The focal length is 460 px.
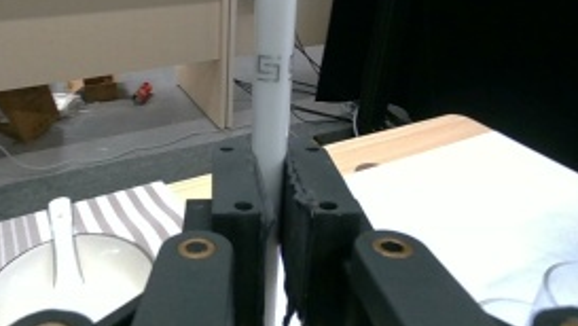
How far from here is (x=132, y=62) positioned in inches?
63.89

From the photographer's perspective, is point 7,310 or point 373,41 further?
point 373,41

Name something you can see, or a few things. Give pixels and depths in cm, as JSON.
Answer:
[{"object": "white bowl", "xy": [32, 286], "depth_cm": 30.8}, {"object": "spoon", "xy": [62, 231], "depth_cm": 32.6}]

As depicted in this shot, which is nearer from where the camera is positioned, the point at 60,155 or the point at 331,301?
the point at 331,301

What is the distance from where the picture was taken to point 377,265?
6.8cm

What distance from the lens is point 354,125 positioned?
6.112ft

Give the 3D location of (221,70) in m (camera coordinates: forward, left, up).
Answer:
(1.851, 0.280, 0.378)

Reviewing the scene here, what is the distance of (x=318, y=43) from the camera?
1966 millimetres

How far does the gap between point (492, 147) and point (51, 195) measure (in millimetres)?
1362

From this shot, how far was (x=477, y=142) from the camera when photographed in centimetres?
66.3

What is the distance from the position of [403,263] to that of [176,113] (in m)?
2.106

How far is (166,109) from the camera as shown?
2.106 metres

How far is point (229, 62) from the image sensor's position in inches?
72.28

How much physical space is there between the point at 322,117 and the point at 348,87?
1.045 feet

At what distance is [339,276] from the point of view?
8.3cm

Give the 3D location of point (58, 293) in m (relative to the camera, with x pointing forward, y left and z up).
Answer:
(0.312, 0.164, -0.093)

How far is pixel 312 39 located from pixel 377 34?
0.371 metres

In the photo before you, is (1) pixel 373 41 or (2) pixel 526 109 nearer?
(2) pixel 526 109
